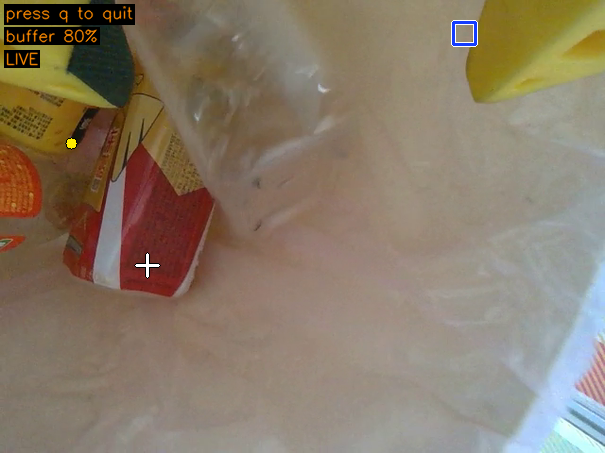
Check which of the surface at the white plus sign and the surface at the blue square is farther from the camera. The surface at the white plus sign is the more distant one.
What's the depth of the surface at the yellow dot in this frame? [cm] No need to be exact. Looks like 24 cm.
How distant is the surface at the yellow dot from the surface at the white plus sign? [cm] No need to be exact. Straight line: 11 cm.
